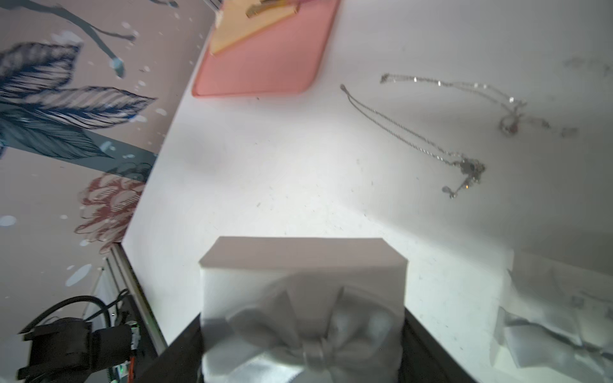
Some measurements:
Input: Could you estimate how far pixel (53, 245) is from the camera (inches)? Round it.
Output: 21 in
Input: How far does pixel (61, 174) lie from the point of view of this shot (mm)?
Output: 510 mm
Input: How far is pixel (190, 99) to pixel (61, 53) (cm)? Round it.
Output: 25 cm
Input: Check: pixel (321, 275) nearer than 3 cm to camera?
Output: no
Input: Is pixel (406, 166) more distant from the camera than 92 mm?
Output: yes
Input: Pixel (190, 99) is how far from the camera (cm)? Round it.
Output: 56 cm
